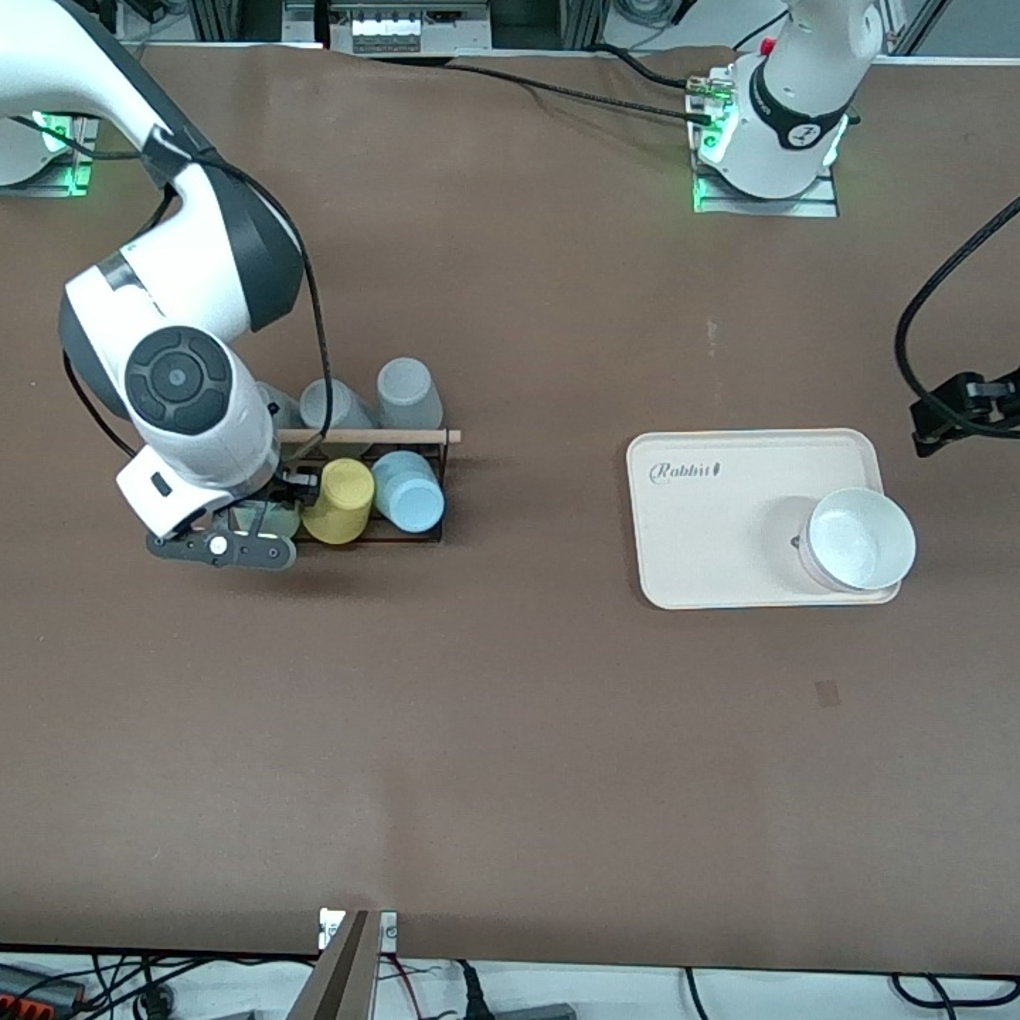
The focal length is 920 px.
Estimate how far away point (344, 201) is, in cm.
125.1
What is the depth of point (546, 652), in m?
1.064
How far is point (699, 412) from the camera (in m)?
1.160
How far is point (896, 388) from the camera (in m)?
1.170
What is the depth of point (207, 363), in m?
0.588
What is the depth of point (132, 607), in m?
1.082
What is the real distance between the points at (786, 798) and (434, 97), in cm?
101.3
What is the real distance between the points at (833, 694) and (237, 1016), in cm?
73.6
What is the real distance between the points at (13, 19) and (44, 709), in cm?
71.3
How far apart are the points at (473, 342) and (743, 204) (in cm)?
43.0
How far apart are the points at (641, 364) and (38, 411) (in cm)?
76.6
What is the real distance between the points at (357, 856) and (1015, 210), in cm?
121.4
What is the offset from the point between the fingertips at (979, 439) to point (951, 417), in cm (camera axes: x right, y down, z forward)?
-7.1, -0.9, -8.0
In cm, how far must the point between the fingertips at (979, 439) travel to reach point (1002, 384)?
10.7
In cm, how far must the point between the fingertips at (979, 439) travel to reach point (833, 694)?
43.1
